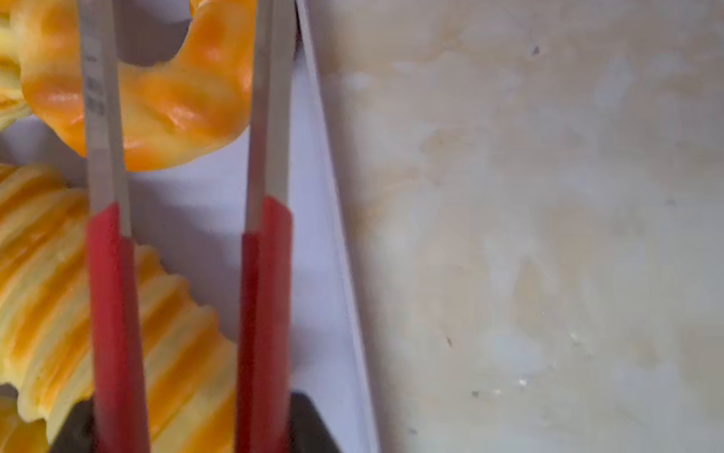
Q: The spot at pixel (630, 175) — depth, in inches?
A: Around 8.0 inches
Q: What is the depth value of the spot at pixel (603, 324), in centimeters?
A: Around 20.7 centimeters
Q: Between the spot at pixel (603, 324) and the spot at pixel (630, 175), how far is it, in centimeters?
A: Around 4.1 centimeters
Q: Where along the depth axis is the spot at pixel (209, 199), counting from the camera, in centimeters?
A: Around 22.5 centimeters
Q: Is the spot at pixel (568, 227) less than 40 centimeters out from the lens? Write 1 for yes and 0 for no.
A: 1
